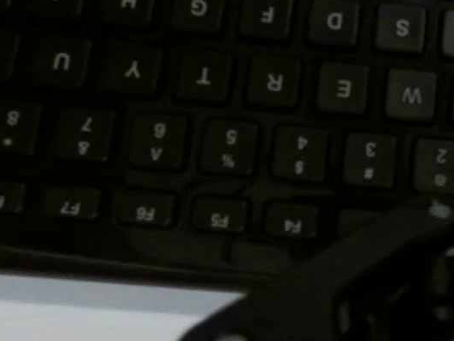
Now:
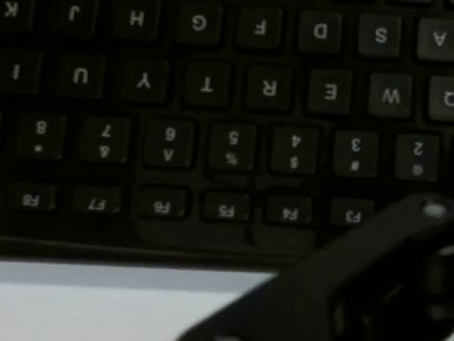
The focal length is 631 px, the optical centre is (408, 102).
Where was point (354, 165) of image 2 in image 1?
[368, 173]
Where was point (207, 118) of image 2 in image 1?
[203, 114]
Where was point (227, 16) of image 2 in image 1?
[230, 1]
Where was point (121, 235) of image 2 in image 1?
[97, 245]
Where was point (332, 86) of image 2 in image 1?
[345, 82]
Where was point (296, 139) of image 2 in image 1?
[302, 141]
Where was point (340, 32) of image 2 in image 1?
[357, 23]
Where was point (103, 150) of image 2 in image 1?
[82, 146]
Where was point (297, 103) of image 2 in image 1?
[306, 100]
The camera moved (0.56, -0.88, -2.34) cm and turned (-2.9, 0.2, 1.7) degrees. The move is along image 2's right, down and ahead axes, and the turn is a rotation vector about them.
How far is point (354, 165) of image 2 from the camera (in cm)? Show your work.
In image 1: (368, 173)
Lens distortion: small
Without the rotation = (368, 173) rotated by (2.9, -0.2, -1.7) degrees = (368, 142)
Disparity in y = 142 − 165 = -23 px
Pixels from centre = 142 − 102 = 40 px
Depth = (focal length × move down − pixels from centre × move ahead) ÷ disparity = (631 × (-0.88) − 40 × (-2.34)) ÷ (-23) = (-555.28 − (-93.6)) ÷ (-23) = -461.68 ÷ (-23) = 20.1 cm
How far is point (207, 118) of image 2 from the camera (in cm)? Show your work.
In image 1: (203, 114)
Lens distortion: small
Without the rotation = (203, 114) rotated by (2.9, -0.2, -1.7) degrees = (201, 88)
Disparity in y = 88 − 118 = -30 px
Pixels from centre = 88 − 102 = -14 px
Depth = (focal length × move down − pixels from centre × move ahead) ÷ disparity = (631 × (-0.88) − (-14) × (-2.34)) ÷ (-30) = (-555.28 − 32.76) ÷ (-30) = -588.04 ÷ (-30) = 19.6 cm
